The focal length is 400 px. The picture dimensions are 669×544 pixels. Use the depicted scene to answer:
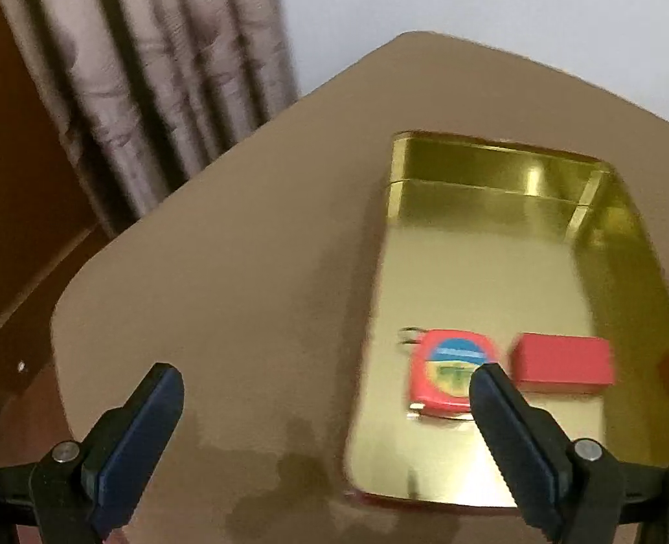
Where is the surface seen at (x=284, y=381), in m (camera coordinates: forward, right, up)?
(0.218, -0.028, -0.062)

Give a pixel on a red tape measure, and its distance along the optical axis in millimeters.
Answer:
(449,370), 193 millimeters

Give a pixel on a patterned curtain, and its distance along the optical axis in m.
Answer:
(148, 34), 0.509 m

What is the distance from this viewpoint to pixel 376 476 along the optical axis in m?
0.181

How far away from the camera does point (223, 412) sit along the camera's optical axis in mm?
209

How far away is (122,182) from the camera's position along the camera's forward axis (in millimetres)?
642

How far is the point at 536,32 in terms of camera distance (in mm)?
422

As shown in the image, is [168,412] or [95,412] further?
[95,412]

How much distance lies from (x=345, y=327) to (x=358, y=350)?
17 mm

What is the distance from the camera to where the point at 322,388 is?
21.6 cm

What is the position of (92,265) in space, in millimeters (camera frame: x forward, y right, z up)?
(278, -193, 4)

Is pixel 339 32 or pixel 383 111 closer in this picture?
pixel 383 111

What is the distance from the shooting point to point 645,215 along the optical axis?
277 mm

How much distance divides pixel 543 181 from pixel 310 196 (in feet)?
0.605

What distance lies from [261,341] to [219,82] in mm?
619

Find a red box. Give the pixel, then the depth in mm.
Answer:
(563, 362), 189 mm

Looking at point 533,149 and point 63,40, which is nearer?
point 533,149

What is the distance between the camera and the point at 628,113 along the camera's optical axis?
1.247 feet

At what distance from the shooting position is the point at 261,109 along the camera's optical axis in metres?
0.777

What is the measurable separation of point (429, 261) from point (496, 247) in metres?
0.052

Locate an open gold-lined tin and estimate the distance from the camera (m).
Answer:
(647, 273), 0.197 m
